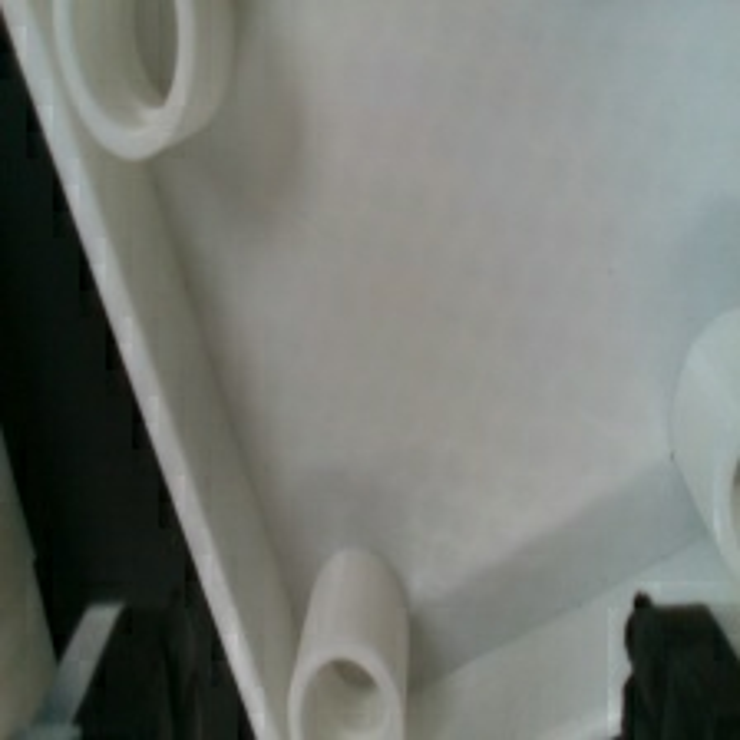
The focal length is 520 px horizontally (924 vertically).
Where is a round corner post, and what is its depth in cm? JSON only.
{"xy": [345, 649], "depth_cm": 14.0}
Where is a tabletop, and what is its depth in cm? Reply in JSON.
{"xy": [441, 279], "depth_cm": 14.6}
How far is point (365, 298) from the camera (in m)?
0.149
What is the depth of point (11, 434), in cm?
17.2
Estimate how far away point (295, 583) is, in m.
0.167
